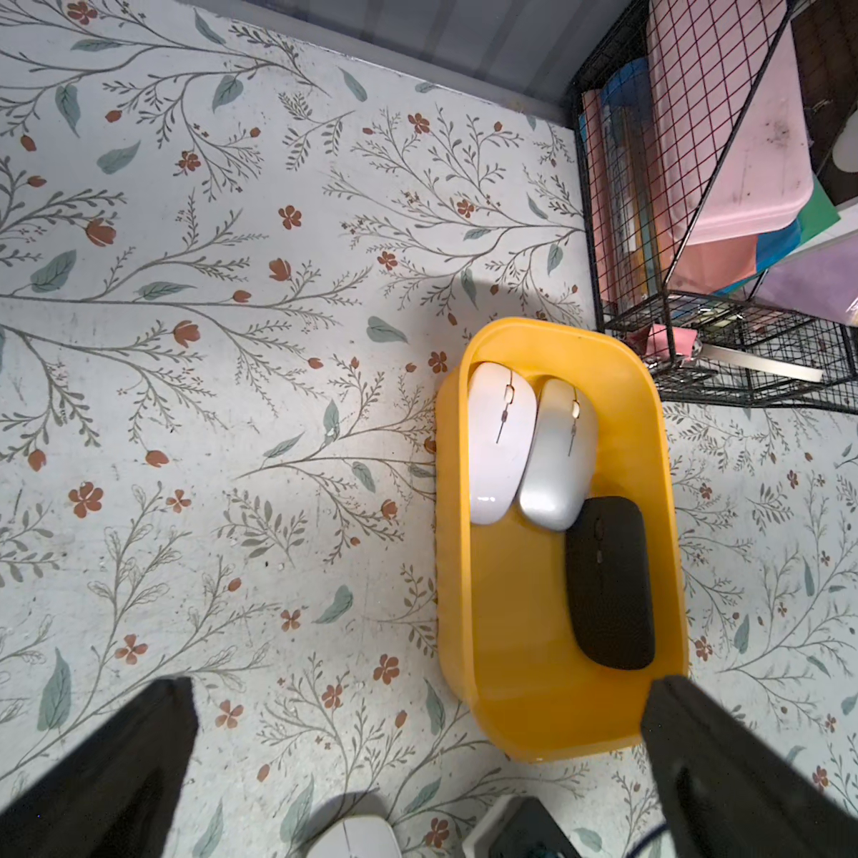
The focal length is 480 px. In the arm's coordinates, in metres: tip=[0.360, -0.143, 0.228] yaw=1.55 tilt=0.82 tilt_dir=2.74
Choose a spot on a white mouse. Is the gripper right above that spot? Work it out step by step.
White mouse: pixel (500, 445)
Spot straight below the gripper: (281, 618)
Gap right in the image ~ 0.131 m
Gap up in the image ~ 0.101 m
Image right, in the arm's axes = (cos(yaw), sin(yaw)) = (cos(1.55), sin(1.55)) = (0.021, 1.000)
Image up, in the arm's axes = (-sin(yaw), cos(yaw)) = (-1.000, 0.021)
Move = gap right * image right + gap up * image up = 0.131 * (0.021, 1.000) + 0.101 * (-1.000, 0.021) = (-0.098, 0.133) m
New position = tip + move = (0.360, -0.143) + (-0.098, 0.133) = (0.262, -0.010) m
Distance to move = sqrt((-0.098)**2 + 0.133**2) = 0.165 m
Lined up (within 0.02 m)? 0.165 >= 0.02, so no
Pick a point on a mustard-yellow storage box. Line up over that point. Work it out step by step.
Mustard-yellow storage box: pixel (550, 698)
Spot straight below the gripper: (281, 618)
Gap right in the image ~ 0.173 m
Gap up in the image ~ -0.050 m
Image right, in the arm's axes = (cos(yaw), sin(yaw)) = (cos(1.55), sin(1.55)) = (0.021, 1.000)
Image up, in the arm's axes = (-sin(yaw), cos(yaw)) = (-1.000, 0.021)
Move = gap right * image right + gap up * image up = 0.173 * (0.021, 1.000) + (-0.050) * (-1.000, 0.021) = (0.054, 0.172) m
New position = tip + move = (0.360, -0.143) + (0.054, 0.172) = (0.414, 0.029) m
Distance to move = sqrt(0.054**2 + 0.172**2) = 0.180 m
Lined up before the move (within 0.02 m)? 0.180 >= 0.02, so no
